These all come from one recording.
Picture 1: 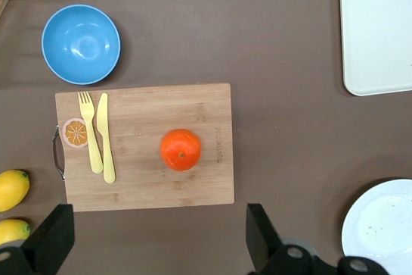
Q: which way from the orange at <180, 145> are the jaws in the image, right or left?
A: left
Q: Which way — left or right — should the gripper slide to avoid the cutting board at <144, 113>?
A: right
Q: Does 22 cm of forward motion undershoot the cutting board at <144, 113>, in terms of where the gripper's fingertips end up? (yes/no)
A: yes
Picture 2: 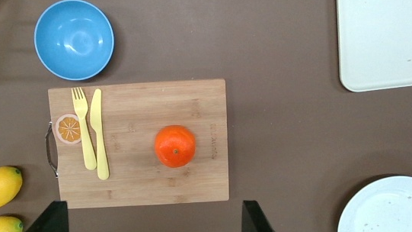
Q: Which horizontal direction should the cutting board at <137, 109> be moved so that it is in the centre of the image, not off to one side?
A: right
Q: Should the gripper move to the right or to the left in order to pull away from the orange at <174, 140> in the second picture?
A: left
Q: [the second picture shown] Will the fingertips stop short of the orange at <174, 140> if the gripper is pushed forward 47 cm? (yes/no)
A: no
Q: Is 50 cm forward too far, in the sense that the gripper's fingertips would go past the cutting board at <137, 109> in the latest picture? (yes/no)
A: yes
